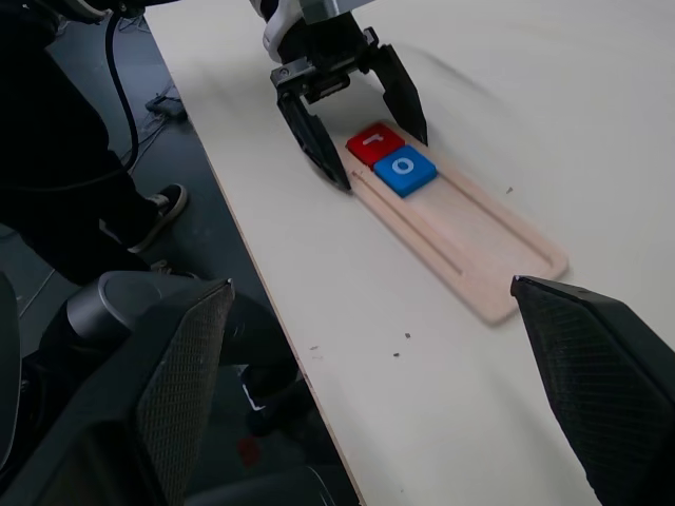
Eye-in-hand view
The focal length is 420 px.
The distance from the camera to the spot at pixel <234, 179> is 11.6 in.
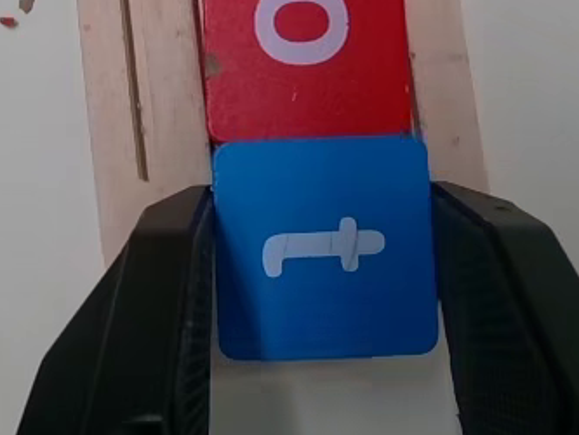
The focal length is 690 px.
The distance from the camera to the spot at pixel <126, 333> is 2.7 in.
